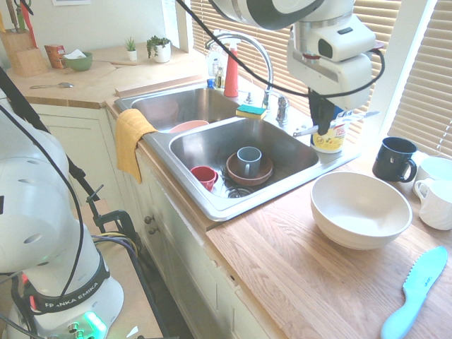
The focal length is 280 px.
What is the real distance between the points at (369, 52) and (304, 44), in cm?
9.4
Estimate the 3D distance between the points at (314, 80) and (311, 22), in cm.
10.5
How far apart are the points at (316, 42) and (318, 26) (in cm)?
2.0
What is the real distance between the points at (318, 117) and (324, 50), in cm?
15.5
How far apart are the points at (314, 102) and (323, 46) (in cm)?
13.9
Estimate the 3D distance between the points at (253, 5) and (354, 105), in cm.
20.5
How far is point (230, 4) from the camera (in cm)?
39.0
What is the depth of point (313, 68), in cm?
47.2
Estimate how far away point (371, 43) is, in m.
0.378
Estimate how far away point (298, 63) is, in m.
0.514
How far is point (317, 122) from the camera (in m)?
0.552
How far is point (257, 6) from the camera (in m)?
0.339
